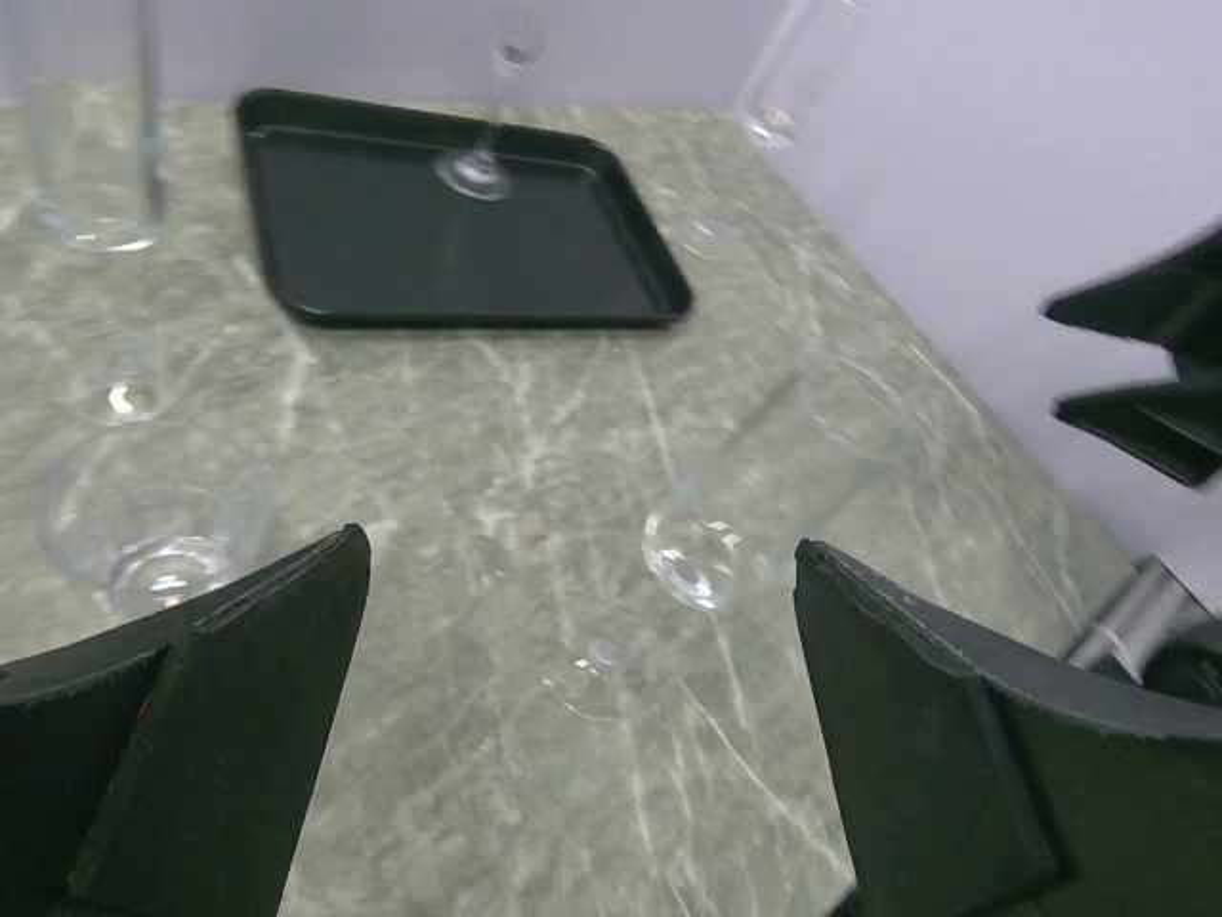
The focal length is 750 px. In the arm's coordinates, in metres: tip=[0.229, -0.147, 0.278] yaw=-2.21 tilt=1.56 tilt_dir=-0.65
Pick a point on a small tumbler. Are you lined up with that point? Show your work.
Small tumbler: at (144, 518)
Where the gripper would land if lowered vertically: (372, 835)
Error right in the picture ≈ -0.144 m
Error up in the picture ≈ 0.136 m
Picture right, in the arm's axes = (cos(yaw), sin(yaw)) = (cos(-2.21), sin(-2.21)) = (-0.597, -0.803)
Picture up, in the arm's axes = (-sin(yaw), cos(yaw)) = (0.803, -0.597)
Move = error right · picture right + error up · picture up = -0.144 · (-0.597, -0.803) + 0.136 · (0.803, -0.597) = (0.195, 0.034) m
Target = tip + move = (0.229, -0.147) + (0.195, 0.034) = (0.424, -0.113) m
Length of the move = √(0.195² + 0.034²) = 0.198 m
Lined up (within 0.02 m)? 0.198 ≥ 0.02, so no
